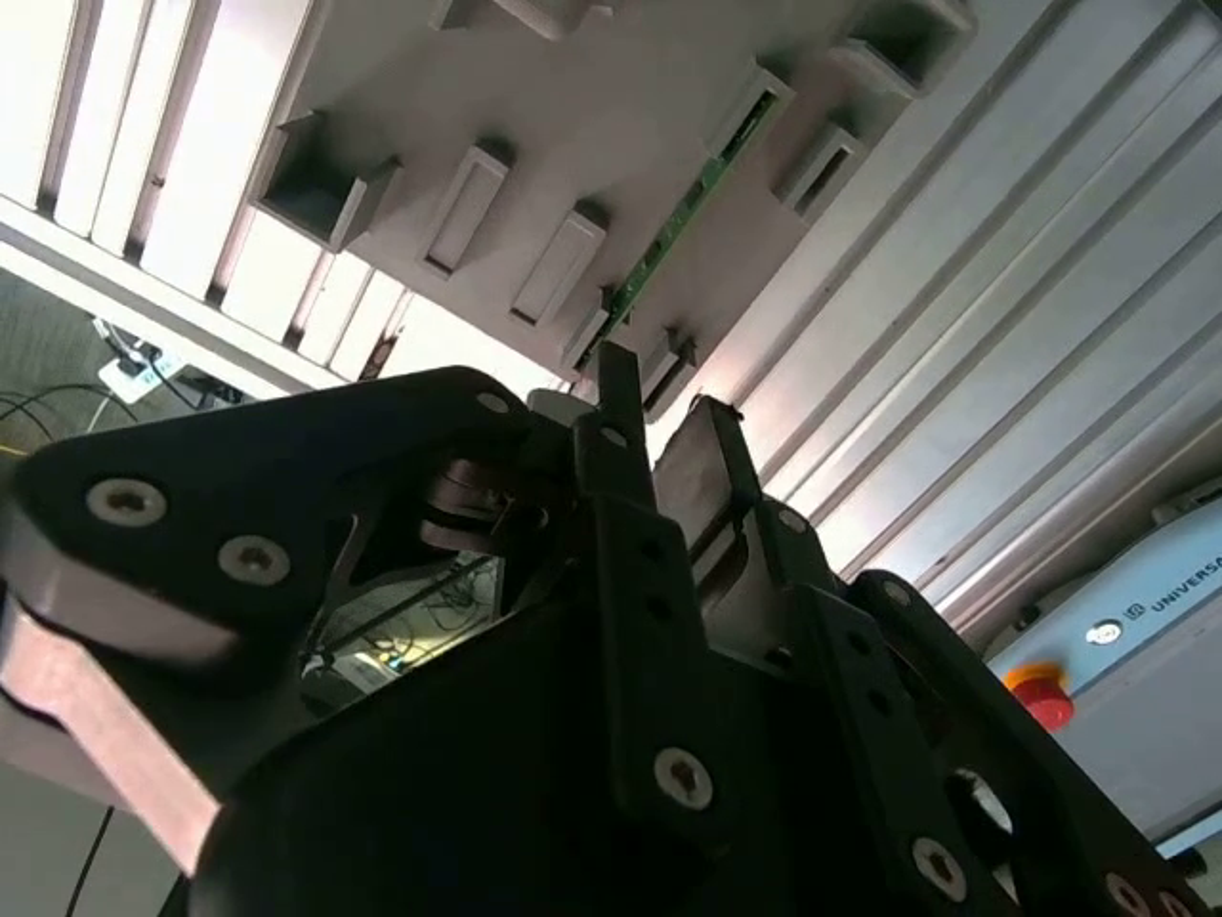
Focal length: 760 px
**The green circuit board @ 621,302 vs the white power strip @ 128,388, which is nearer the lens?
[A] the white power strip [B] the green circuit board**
B

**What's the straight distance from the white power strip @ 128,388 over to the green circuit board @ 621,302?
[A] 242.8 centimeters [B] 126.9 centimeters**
B

